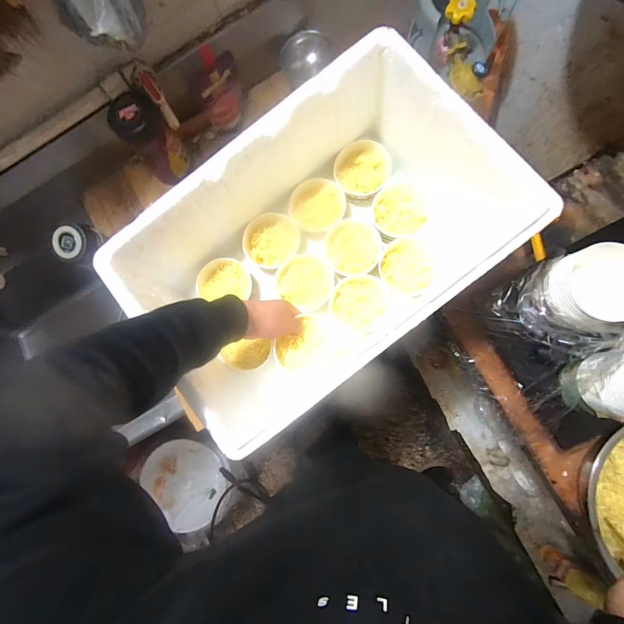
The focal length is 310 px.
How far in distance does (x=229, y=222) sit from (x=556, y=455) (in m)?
0.800

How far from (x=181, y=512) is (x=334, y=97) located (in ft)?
4.391

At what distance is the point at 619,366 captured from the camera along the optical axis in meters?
0.468

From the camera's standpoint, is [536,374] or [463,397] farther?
[463,397]

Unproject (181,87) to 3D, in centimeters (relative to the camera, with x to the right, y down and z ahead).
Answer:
(-26.9, -45.5, 65.4)

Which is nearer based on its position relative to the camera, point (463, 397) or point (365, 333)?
point (365, 333)

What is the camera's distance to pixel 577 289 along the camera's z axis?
50.3 centimetres

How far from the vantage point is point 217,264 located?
0.600 meters

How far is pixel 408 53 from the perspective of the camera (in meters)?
0.435

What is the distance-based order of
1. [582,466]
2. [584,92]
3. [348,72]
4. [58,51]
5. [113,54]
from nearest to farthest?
1. [348,72]
2. [58,51]
3. [113,54]
4. [582,466]
5. [584,92]

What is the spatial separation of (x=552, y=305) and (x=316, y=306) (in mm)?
381

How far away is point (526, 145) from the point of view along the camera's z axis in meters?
0.914

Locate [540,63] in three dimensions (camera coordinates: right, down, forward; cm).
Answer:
(52.4, -56.7, 76.9)

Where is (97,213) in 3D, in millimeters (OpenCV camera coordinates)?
(-482, -216, 695)

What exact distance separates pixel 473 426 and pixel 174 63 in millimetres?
1305

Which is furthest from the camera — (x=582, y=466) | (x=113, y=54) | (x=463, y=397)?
(x=463, y=397)

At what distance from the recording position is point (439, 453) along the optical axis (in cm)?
126.9

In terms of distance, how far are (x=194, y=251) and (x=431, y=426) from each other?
1.162m

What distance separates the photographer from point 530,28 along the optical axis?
0.745 metres

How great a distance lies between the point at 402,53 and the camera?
1.438 ft

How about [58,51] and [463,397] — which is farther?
[463,397]

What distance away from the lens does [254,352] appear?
1.843ft

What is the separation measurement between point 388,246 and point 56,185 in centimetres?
74.6
